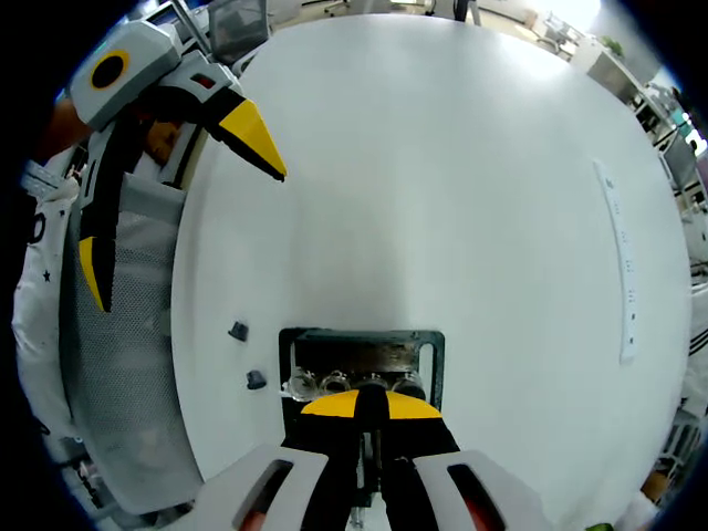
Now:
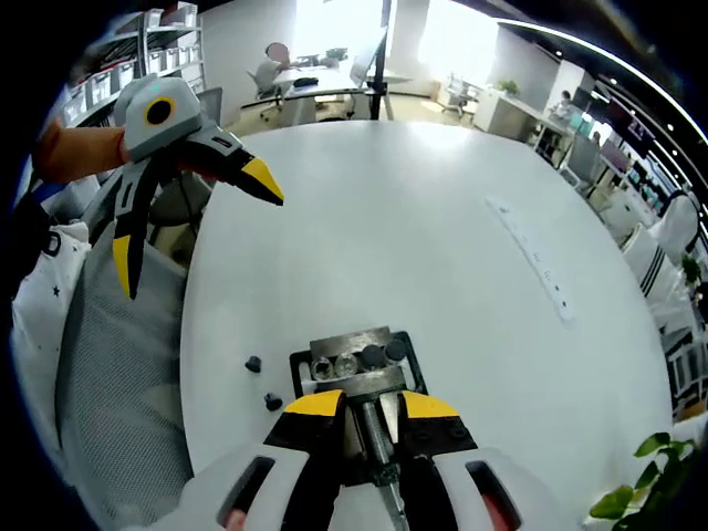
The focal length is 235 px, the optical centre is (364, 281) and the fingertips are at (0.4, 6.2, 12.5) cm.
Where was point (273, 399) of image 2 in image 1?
[258, 381]
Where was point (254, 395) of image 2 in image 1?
[238, 368]
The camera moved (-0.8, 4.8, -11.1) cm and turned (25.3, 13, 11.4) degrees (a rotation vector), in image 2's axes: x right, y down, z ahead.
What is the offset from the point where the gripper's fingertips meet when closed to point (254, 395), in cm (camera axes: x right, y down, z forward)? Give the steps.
In image 1: (238, 368)
Lens distortion: significant, but it mostly cancels in the depth
Without the rotation = (238, 368) rotated by (-25.3, -13, -11.4) degrees = (127, 616)
Shift in y = 616 - 395 = 221 px
Pixels from centre = 616 - 281 = 335 px
Depth = (focal length · move down - pixels from centre · move ahead) / shift = (235 · 4.8 - 335 · (-11.1)) / 221 = (1128 - (-3718.5)) / 221 = 4846.5 / 221 = 21.9 cm
Right of the camera ≈ -12.3 cm
Down from the camera ≈ 12.8 cm
Offset = (right, down, depth) - fingertips = (-12.3, 12.8, 21.9) - (0.4, 6.2, 12.5) = (-12.7, 6.6, 9.4) cm
Between the fingers? no
